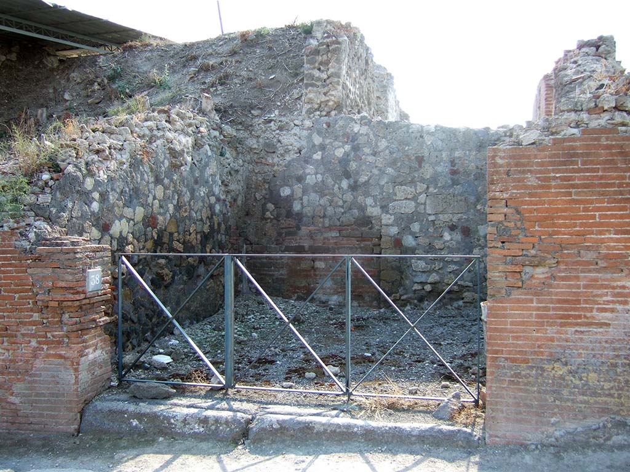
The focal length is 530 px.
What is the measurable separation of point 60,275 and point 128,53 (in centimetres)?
913

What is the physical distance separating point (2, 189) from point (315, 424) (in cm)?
356

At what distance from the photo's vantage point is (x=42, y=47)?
12.5 meters

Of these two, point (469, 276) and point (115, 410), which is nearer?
point (115, 410)

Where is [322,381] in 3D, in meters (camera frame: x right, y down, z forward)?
(0.08, 1.50, 5.49)

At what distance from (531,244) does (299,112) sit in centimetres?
572

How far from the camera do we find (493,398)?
412 cm

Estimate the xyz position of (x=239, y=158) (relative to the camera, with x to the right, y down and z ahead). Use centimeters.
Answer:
(-126, -129, 888)

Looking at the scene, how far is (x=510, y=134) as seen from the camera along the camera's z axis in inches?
315

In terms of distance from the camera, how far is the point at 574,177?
397 cm

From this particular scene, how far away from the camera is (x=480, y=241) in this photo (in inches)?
313

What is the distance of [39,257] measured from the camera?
462 cm

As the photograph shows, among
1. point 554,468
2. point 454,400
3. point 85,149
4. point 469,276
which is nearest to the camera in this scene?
point 554,468

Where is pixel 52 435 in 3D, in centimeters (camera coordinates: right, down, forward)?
(-231, 176, 468)

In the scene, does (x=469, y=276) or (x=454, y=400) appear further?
(x=469, y=276)

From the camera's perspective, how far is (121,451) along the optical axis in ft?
14.5

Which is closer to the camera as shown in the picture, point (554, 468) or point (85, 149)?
point (554, 468)

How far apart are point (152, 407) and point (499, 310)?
3.08 m

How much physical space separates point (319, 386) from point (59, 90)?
9.90m

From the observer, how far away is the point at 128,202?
241 inches

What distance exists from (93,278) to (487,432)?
11.8ft

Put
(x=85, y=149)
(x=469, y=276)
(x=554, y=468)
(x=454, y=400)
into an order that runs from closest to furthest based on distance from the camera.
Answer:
1. (x=554, y=468)
2. (x=454, y=400)
3. (x=85, y=149)
4. (x=469, y=276)

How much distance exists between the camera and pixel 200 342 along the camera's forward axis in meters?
6.80
